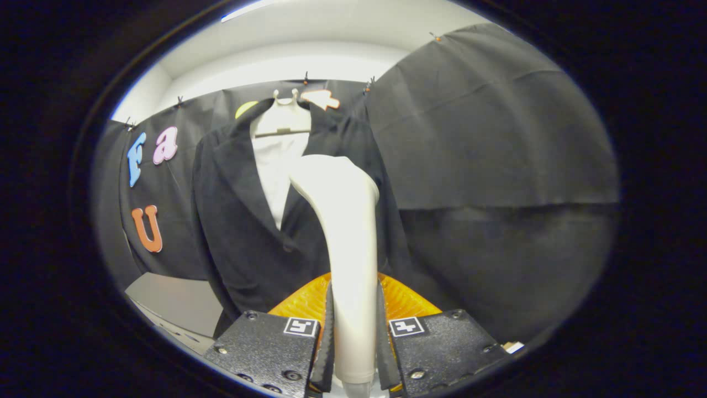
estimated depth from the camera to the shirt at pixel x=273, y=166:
11.7 in.
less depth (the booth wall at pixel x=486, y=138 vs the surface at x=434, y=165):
The booth wall at pixel x=486, y=138.
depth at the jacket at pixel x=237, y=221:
10.0 in.
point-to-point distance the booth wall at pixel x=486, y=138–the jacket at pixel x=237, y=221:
22.5 in.
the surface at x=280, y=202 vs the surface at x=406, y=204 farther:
The surface at x=406, y=204.
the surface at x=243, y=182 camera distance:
10.3 in.
